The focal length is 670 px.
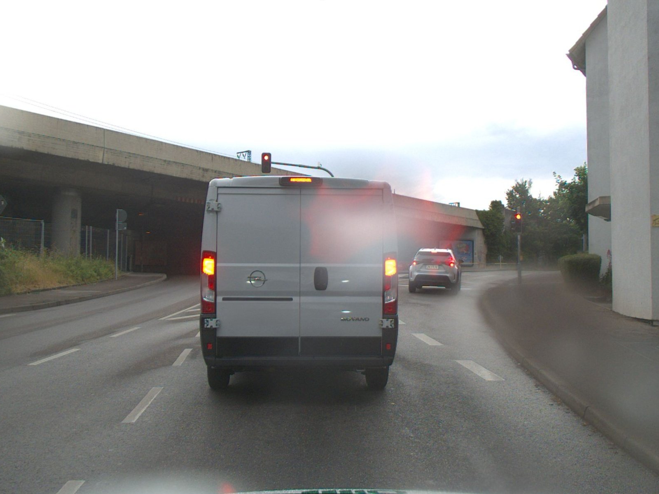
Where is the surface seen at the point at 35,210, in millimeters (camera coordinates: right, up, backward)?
(-22373, 2671, -50196)

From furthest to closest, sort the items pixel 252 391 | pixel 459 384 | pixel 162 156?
pixel 162 156 > pixel 459 384 > pixel 252 391

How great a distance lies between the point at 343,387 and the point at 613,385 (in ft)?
9.44

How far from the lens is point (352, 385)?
7.09 metres

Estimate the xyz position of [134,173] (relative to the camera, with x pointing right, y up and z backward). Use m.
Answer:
(-11.12, 3.99, -37.82)

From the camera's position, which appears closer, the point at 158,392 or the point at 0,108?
the point at 158,392

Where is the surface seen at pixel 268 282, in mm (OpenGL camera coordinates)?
(-611, -338, -6642)

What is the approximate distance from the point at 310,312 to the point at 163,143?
32.9m

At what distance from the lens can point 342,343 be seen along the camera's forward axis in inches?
263

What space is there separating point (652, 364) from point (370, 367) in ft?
12.9

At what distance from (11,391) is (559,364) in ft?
21.5

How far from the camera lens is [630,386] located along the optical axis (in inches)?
277

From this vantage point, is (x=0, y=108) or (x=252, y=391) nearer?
(x=252, y=391)

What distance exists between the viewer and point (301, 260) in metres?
6.66

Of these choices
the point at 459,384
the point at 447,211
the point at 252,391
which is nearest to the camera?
the point at 252,391

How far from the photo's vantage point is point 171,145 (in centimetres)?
3815

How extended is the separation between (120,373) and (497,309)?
404 inches

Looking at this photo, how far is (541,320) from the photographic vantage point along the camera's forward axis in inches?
529

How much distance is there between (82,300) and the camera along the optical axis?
67.7 feet

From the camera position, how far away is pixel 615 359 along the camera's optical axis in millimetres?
8860

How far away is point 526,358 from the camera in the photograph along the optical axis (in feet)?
30.4

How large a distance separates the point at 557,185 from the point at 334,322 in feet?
97.3
